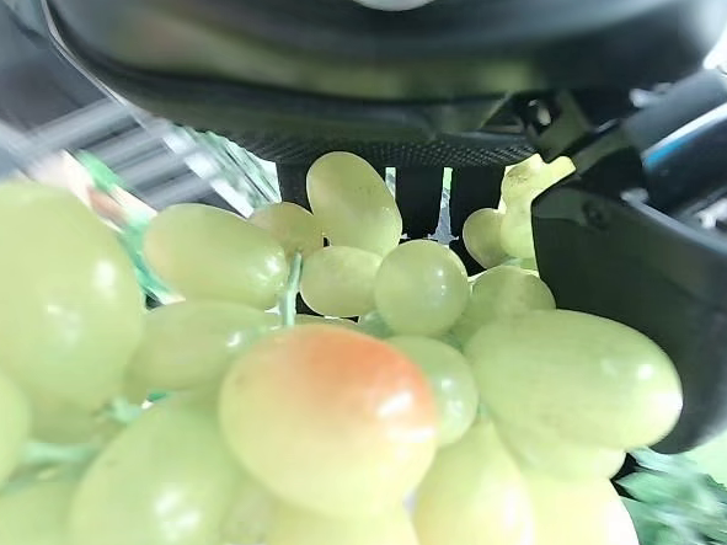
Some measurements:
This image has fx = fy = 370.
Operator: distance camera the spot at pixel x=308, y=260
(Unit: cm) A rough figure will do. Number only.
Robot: 10
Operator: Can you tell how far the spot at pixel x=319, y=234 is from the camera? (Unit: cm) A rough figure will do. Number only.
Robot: 11
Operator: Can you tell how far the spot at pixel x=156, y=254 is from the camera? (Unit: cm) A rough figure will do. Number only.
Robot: 8
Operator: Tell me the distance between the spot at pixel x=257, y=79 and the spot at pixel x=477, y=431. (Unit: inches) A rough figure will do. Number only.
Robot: 3
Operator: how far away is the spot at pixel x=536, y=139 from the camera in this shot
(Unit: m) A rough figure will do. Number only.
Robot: 0.06
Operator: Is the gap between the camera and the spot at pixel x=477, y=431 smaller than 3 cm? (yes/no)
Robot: no
